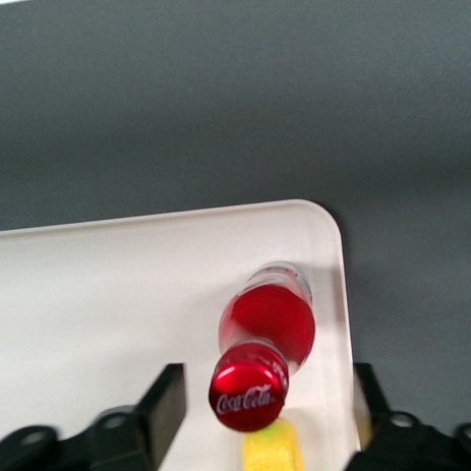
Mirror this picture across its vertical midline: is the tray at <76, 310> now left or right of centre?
right

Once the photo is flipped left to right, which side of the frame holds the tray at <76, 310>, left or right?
right

